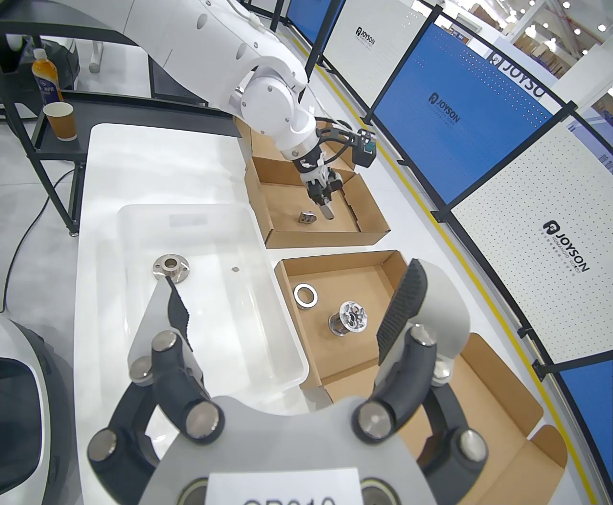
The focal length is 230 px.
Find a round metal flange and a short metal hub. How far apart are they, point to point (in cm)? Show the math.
Round metal flange: at (169, 265), depth ≈ 37.2 cm
Short metal hub: at (352, 318), depth ≈ 39.1 cm
Offset across the image ≈ 31.0 cm
Depth offset = 39.1 - 37.2 = 1.9 cm
Distance = √(offset across the image² + depth offset²) = √(31.0² + 1.9²) = 31.1 cm
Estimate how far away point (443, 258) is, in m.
0.782
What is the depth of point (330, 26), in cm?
45.7
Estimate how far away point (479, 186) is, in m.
0.910
